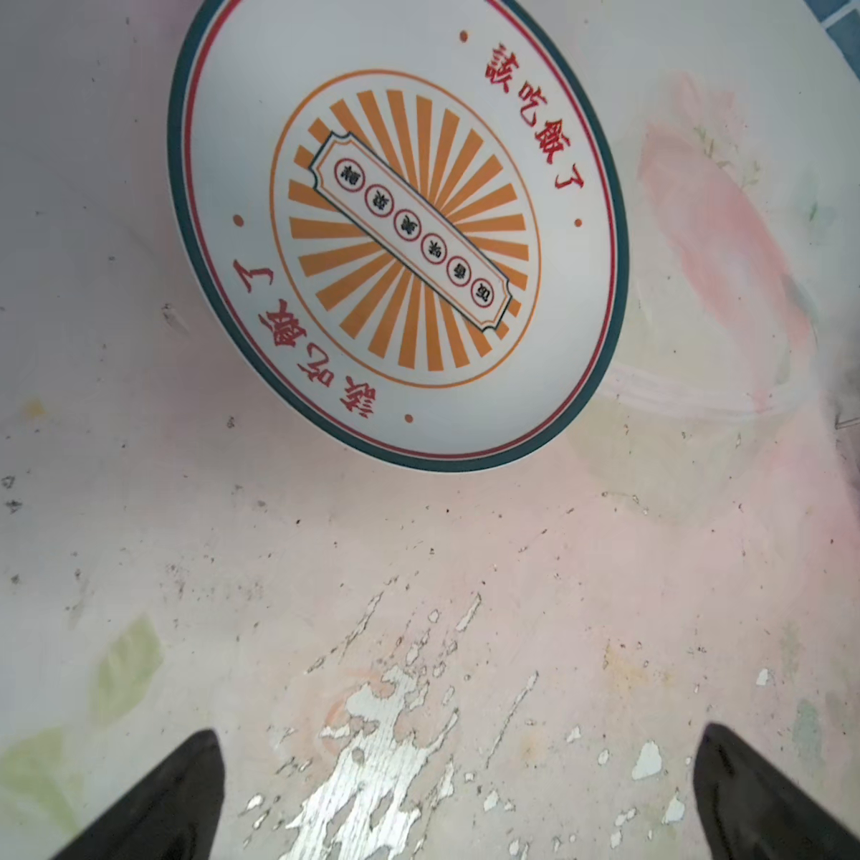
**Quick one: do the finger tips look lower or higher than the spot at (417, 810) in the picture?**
In the picture, the finger tips appear higher than the spot at (417, 810).

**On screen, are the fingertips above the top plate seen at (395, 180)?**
No.

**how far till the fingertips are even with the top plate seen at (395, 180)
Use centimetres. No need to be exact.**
Moving straight along its axis, the tool tip reaches the level of the top plate seen at (395, 180) after 15 cm.

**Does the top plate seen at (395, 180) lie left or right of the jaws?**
The lateral correction needed for the top plate seen at (395, 180) is to the left.

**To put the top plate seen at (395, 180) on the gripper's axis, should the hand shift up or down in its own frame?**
In the gripper's own frame, pointing straight at the top plate seen at (395, 180) requires the gripper to move up.

